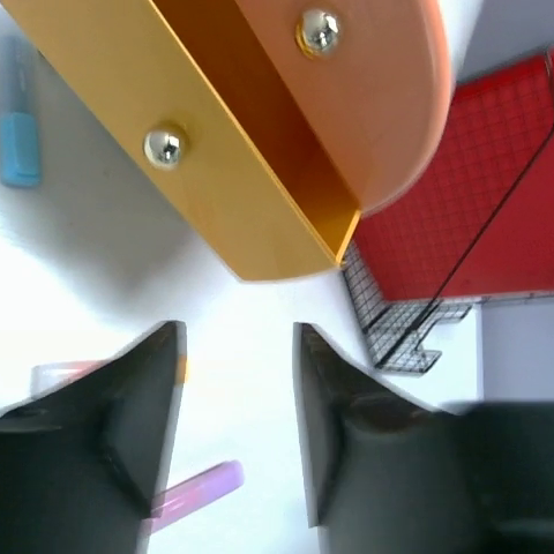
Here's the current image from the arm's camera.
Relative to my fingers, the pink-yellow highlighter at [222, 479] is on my left.
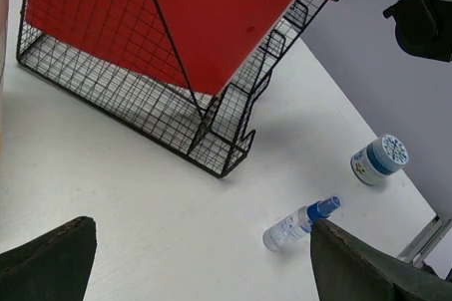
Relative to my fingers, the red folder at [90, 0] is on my left.
